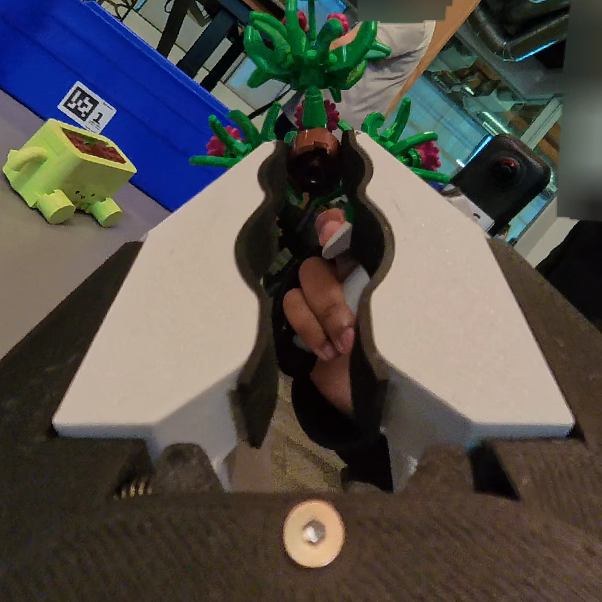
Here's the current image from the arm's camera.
> Work out whether the spot at pixel (188, 370) or the spot at pixel (266, 147) is the more distant one.
The spot at pixel (266, 147).
> Now find how far the spot at pixel (129, 123) is from the spot at pixel (94, 313).
0.401 metres.
> the depth at the spot at pixel (495, 329)?
0.078 metres.
> Depth check: is the spot at pixel (94, 313) in front of the spot at pixel (21, 337) from the camera's point of view?
Yes.
> From the camera, how far is the spot at pixel (482, 246)?
0.092 metres.
